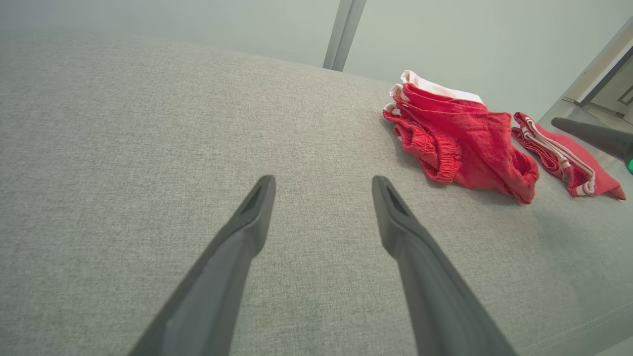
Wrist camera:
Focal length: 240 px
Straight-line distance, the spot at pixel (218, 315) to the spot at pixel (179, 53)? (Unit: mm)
Roughly 365 millimetres
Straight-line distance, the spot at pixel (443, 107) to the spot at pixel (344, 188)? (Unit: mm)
Roughly 154 millimetres
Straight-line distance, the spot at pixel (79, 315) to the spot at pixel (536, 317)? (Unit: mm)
Roughly 327 millimetres
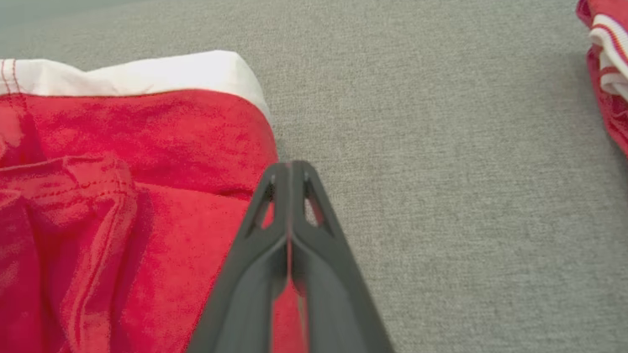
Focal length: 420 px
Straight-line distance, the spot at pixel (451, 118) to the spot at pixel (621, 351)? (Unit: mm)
Roughly 117 millimetres
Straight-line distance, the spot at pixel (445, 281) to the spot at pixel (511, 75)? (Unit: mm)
Roughly 128 millimetres
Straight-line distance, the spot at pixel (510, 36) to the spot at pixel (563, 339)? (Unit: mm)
Roughly 172 millimetres
